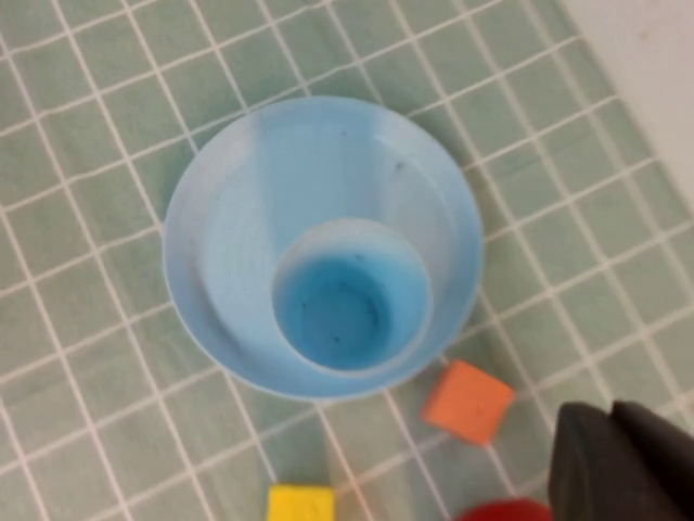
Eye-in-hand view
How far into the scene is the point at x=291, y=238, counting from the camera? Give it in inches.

roughly 16.5 inches

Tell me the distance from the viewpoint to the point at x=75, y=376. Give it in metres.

roughly 0.391 metres

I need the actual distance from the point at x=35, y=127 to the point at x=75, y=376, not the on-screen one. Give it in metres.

roughly 0.161 metres

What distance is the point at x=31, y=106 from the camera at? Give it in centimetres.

roughly 42.3 centimetres

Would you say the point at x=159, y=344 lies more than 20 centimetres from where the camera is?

yes

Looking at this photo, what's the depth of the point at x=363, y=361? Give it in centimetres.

roughly 39.6 centimetres

